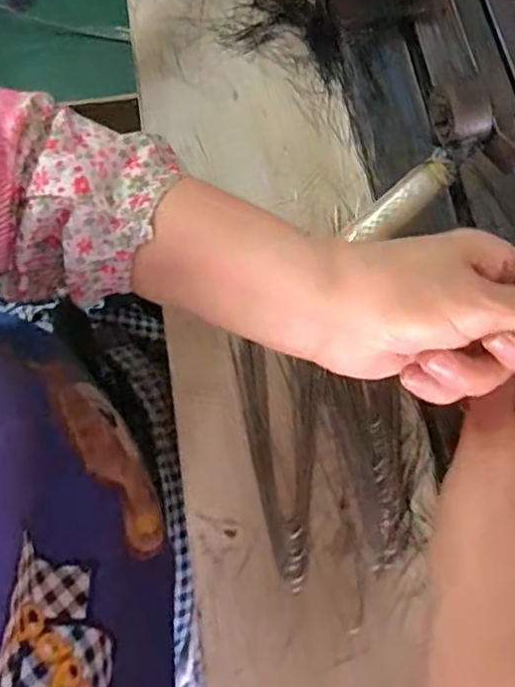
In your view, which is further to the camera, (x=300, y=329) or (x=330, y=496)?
(x=330, y=496)

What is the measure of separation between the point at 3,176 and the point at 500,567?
275 millimetres

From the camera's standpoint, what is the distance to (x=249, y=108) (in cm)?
44.3

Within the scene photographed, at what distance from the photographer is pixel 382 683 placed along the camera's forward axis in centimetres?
41.2

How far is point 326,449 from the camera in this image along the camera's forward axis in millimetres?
418

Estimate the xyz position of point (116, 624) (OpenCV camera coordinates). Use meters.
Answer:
(-0.053, 0.101, 0.287)

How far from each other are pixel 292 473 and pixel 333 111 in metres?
0.25

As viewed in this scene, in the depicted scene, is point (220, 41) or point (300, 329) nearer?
point (300, 329)

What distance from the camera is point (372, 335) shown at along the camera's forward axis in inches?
10.24

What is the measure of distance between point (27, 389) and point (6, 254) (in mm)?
61

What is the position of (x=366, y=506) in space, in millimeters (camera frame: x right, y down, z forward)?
(68, 90, 415)

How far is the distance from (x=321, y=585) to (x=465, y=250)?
9.43 inches

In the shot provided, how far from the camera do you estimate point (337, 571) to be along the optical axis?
16.37 inches

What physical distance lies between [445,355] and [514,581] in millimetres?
101

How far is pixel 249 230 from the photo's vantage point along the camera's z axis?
0.27 metres

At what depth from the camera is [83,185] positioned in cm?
27.0

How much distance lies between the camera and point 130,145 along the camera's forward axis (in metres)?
0.28

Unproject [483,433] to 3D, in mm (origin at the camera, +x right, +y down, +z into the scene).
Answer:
(109, 38, 310)

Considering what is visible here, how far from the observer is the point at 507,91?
0.876 ft

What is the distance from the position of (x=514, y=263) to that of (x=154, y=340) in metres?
0.28

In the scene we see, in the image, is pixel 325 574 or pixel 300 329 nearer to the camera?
pixel 300 329

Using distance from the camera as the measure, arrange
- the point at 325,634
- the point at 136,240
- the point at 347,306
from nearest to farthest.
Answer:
1. the point at 347,306
2. the point at 136,240
3. the point at 325,634

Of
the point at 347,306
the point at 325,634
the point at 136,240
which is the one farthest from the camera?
the point at 325,634
